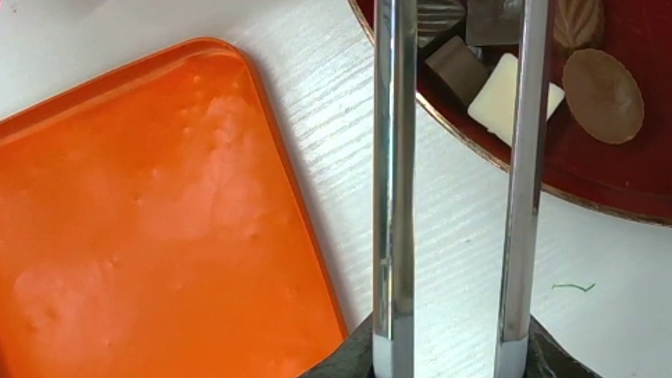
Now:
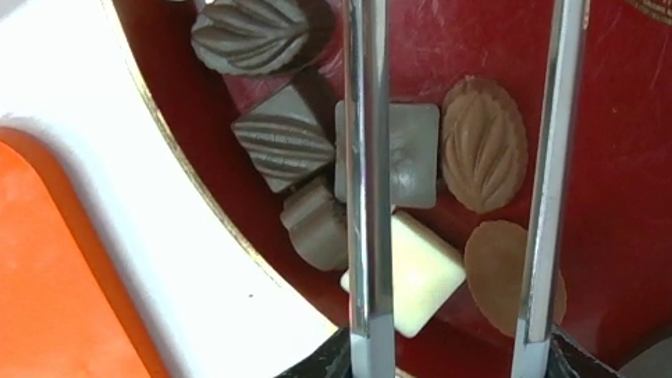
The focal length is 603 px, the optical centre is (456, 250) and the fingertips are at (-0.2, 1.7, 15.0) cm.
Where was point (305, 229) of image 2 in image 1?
[445, 61]
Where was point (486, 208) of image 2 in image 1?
[576, 43]
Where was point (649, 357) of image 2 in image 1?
out of view
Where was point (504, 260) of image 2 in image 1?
[594, 79]
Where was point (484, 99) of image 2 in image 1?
out of view
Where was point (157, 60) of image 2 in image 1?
out of view
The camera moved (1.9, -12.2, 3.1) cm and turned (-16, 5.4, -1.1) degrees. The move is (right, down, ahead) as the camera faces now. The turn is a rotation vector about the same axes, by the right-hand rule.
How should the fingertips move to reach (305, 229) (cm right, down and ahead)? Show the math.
Same point in image 1: (445, 61)
Lens distortion: small
With the camera's turn undone = (445, 61) rotated by (16, -5.4, 1.1) degrees = (388, -151)
Disparity in y = -151 − 229 = -380 px
Pixels from centre = -151 − 250 = -401 px
Depth = (focal length × move down − pixels from centre × move ahead) ÷ disparity = (603 × (-12.2) − (-401) × 3.1) ÷ (-380) = (-7356.6 − (-1243.1)) ÷ (-380) = -6113.5 ÷ (-380) = 16.1 cm
Right of the camera = (x − centre x) × depth ÷ focal length = (305 − 456) × 16.1 ÷ 603 = -4.0 cm
Down from the camera = (y − centre y) × depth ÷ focal length = (229 − 250) × 16.1 ÷ 603 = -0.6 cm
From the fingertips = (right, down, depth) − fingertips = (-4.0, -0.6, 16.1) − (-0.2, 1.7, 15.0) = (-3.8, -2.3, 1.1) cm
Between the fingers? no
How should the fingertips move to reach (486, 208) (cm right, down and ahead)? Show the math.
Same point in image 1: (576, 43)
Lens distortion: small
With the camera's turn undone = (576, 43) rotated by (16, -5.4, 1.1) degrees = (537, -164)
Disparity in y = -164 − 208 = -372 px
Pixels from centre = -164 − 250 = -414 px
Depth = (focal length × move down − pixels from centre × move ahead) ÷ disparity = (603 × (-12.2) − (-414) × 3.1) ÷ (-372) = (-7356.6 − (-1283.4)) ÷ (-372) = -6073.2 ÷ (-372) = 16.3 cm
Right of the camera = (x − centre x) × depth ÷ focal length = (486 − 456) × 16.3 ÷ 603 = 0.8 cm
Down from the camera = (y − centre y) × depth ÷ focal length = (208 − 250) × 16.3 ÷ 603 = -1.1 cm
From the fingertips = (right, down, depth) − fingertips = (0.8, -1.1, 16.3) − (-0.2, 1.7, 15.0) = (1.0, -2.8, 1.3) cm
Between the fingers? no
